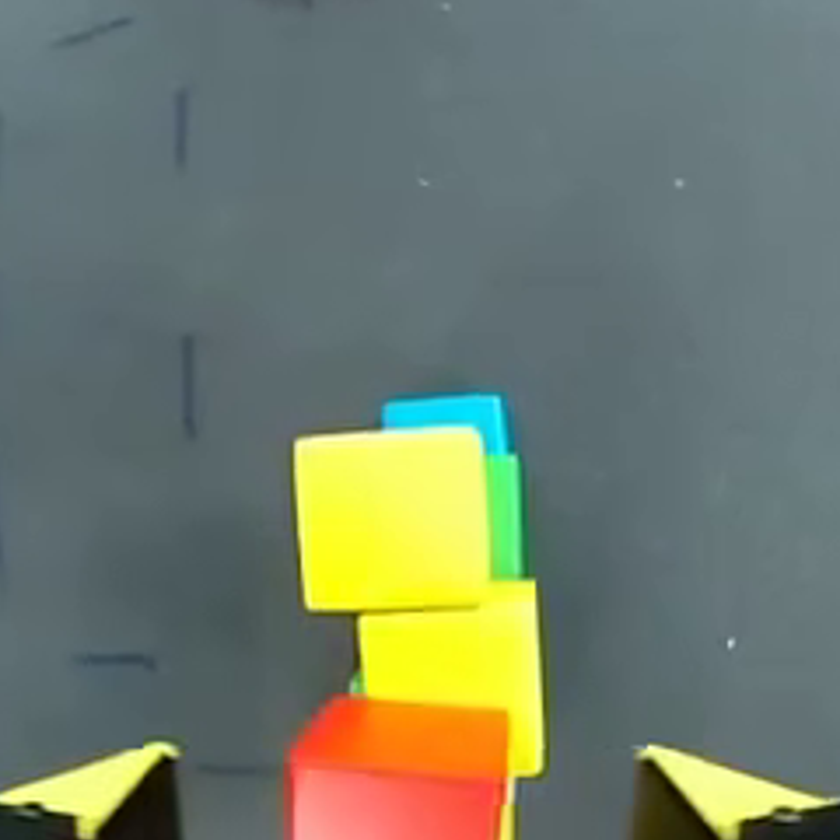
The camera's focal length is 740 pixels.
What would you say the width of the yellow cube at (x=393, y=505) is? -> 3.2 cm
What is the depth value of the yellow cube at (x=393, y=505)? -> 12.2 cm
